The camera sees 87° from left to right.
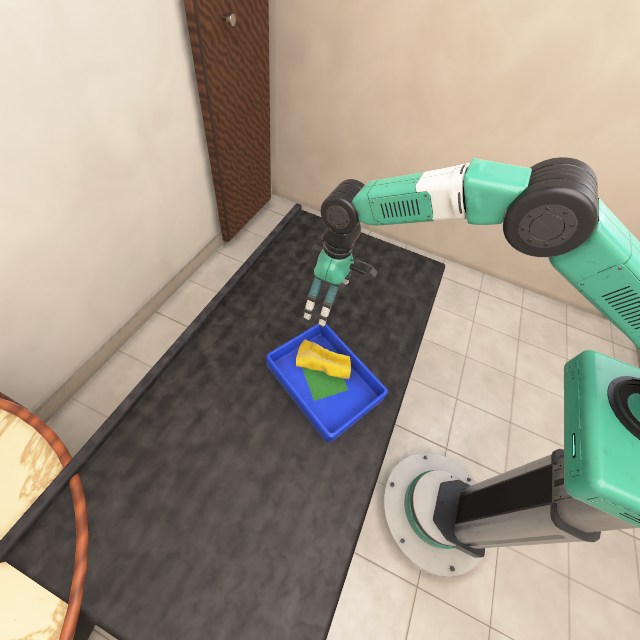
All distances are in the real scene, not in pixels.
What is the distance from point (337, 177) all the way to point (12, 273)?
1938 mm

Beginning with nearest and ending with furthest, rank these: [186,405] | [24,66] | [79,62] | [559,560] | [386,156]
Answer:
1. [186,405]
2. [24,66]
3. [79,62]
4. [559,560]
5. [386,156]

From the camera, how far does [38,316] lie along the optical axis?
1343mm

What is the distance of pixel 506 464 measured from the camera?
168.5 cm

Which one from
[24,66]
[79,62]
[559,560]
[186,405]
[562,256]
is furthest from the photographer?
[559,560]

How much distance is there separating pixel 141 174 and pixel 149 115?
0.246 m

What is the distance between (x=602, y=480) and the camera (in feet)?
1.707

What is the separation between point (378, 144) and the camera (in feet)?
7.017

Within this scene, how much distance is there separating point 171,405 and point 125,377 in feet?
3.331

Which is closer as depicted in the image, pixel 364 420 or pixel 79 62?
pixel 364 420

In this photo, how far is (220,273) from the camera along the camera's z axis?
2217mm

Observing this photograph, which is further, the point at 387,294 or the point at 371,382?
the point at 387,294

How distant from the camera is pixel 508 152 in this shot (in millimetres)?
1875

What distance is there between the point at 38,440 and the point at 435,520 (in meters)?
1.383

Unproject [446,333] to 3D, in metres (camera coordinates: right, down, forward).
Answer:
(0.801, 0.086, 2.128)

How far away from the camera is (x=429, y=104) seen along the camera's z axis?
186.7cm

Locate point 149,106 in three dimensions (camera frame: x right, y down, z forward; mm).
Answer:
(-724, -906, 1425)

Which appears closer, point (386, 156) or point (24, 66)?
point (24, 66)

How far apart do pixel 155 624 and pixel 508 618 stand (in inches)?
54.67

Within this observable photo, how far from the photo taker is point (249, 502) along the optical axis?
0.803 m

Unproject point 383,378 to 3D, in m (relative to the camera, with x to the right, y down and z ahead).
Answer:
(0.196, 0.180, 1.036)

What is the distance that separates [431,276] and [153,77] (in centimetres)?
140.2

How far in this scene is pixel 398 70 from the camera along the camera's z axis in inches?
71.41
